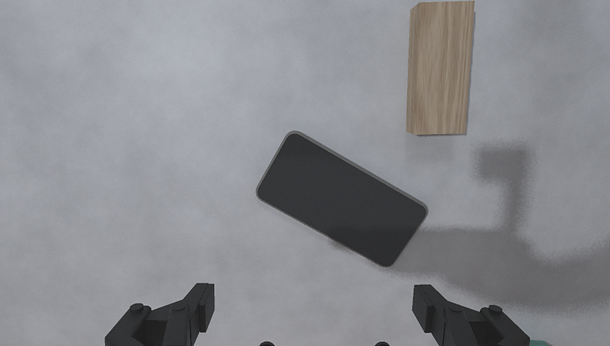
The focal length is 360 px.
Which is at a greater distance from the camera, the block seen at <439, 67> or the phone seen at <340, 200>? the phone
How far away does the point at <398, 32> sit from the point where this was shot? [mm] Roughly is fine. ~307 millimeters
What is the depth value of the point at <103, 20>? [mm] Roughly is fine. ~306 millimeters
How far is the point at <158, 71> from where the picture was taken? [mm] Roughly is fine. ~315 millimeters
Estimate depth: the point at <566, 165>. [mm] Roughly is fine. ~332 millimeters
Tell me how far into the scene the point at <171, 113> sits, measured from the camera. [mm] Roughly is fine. ~323 millimeters
